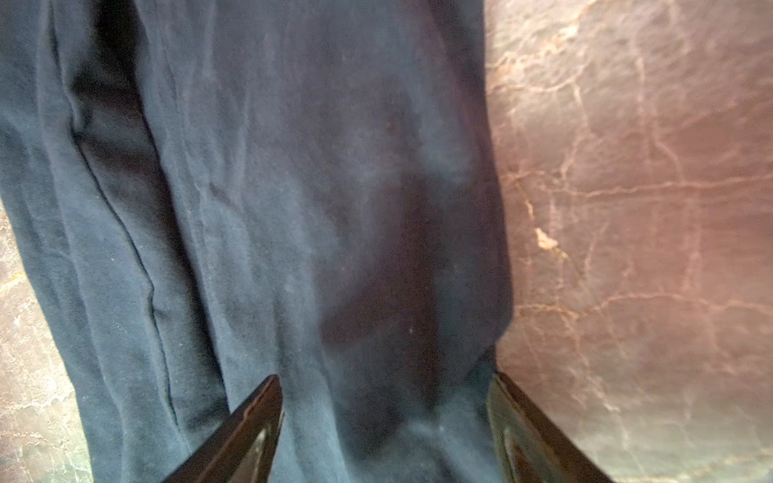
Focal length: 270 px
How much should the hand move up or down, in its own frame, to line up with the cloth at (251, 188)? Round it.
6 centimeters up
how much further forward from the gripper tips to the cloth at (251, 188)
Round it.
3 centimeters
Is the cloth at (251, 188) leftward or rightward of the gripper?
Left
